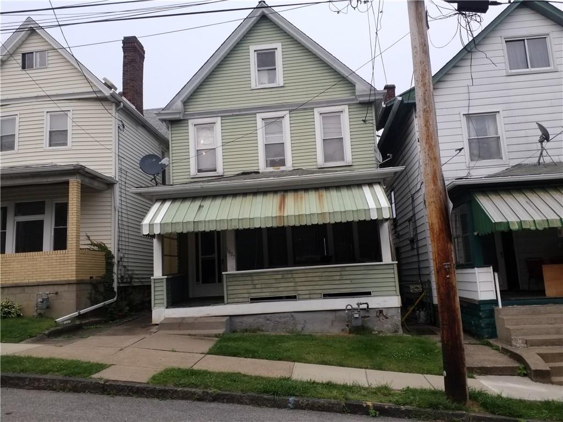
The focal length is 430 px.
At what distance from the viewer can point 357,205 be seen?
10031 millimetres

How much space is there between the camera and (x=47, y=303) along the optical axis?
10.9 meters

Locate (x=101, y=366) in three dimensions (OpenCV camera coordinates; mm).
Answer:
(-2920, 2519, 6945)

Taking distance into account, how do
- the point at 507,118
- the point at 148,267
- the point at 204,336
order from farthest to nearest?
the point at 148,267
the point at 507,118
the point at 204,336

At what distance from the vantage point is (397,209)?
1584 centimetres

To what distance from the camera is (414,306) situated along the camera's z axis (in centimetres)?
1134

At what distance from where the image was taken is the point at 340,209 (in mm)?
9945

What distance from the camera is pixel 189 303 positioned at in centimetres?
1164

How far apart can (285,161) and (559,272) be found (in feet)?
23.9

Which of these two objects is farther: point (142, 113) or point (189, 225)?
point (142, 113)

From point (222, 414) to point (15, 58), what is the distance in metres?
14.0

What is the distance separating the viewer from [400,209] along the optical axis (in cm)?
1520

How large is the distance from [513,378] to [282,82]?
9357 millimetres

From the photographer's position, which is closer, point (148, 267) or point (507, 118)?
point (507, 118)

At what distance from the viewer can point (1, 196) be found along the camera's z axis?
42.8 ft

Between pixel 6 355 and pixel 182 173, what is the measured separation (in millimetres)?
6432

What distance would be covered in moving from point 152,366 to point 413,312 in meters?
8.18

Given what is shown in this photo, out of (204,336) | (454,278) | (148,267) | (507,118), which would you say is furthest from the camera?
(148,267)

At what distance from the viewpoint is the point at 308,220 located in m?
9.92

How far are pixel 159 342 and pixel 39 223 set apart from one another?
23.1ft

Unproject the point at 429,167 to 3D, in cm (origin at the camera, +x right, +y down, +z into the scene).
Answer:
(206, -61, 598)

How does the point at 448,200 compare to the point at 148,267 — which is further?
the point at 148,267

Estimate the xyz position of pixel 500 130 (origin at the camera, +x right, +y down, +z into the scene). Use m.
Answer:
(5.92, -2.18, 11.61)
